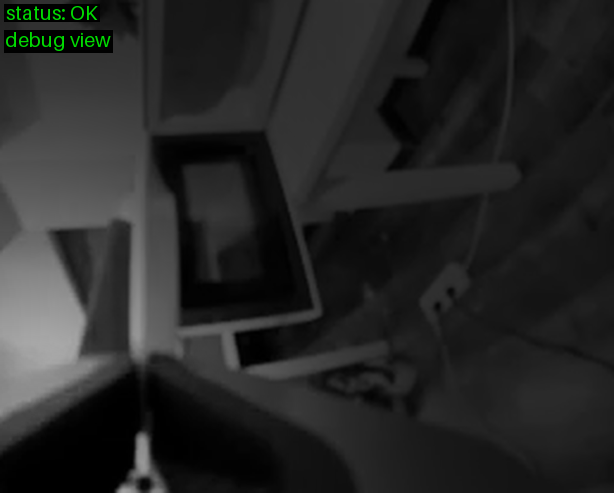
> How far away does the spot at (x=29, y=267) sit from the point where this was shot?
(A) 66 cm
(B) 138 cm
B
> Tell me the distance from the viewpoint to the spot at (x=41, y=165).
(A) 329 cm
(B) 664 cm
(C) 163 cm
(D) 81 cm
D
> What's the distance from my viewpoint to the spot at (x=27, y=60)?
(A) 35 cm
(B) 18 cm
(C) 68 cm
C
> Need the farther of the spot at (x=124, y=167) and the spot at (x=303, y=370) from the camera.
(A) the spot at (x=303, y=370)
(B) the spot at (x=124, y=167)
A
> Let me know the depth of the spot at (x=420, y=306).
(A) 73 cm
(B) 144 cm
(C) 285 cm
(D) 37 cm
B
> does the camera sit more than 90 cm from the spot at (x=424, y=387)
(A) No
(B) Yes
B
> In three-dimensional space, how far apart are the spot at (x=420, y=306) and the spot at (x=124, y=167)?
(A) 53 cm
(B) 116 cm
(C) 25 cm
B
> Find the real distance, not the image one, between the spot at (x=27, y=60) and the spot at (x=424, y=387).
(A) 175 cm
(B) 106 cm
A
